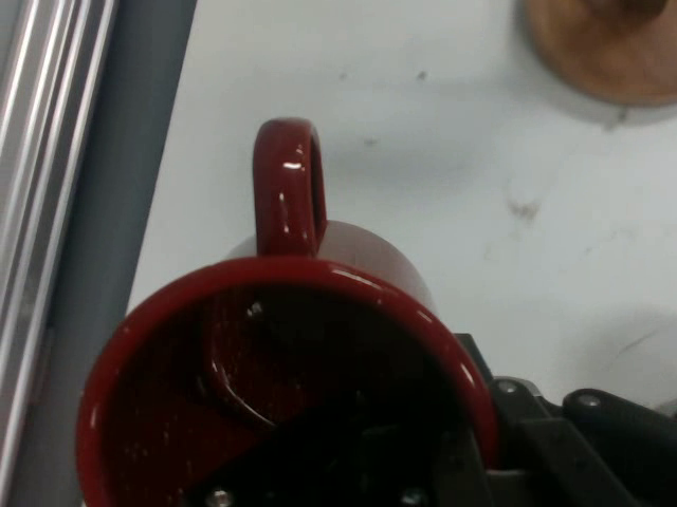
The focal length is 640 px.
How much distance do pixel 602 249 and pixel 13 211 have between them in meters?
0.438

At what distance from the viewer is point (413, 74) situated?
45.6 centimetres

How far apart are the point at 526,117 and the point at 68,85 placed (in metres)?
0.355

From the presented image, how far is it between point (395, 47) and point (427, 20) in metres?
0.029

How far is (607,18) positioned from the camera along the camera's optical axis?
413mm

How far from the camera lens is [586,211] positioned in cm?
41.1

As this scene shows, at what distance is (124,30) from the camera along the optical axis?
55.3 cm

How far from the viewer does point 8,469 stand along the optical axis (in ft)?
1.793

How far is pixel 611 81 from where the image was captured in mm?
411

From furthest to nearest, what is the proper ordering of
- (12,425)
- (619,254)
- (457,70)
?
1. (12,425)
2. (457,70)
3. (619,254)

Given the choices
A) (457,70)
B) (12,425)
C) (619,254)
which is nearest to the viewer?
(619,254)

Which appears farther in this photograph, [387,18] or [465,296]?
[387,18]

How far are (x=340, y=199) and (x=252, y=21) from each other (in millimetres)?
161

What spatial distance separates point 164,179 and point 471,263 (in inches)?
9.47

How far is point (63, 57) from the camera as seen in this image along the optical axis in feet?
1.697

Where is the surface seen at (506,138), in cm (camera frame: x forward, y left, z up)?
(43.2, -11.2, 7.7)

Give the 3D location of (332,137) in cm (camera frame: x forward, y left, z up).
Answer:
(46.3, 0.5, 8.4)

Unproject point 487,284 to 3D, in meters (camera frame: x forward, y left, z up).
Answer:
(0.419, -0.097, -0.021)

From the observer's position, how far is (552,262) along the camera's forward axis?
0.411m

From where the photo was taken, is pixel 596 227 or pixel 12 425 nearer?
pixel 596 227

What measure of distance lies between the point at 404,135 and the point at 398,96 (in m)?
0.030

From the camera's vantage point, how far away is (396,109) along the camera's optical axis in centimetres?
45.5
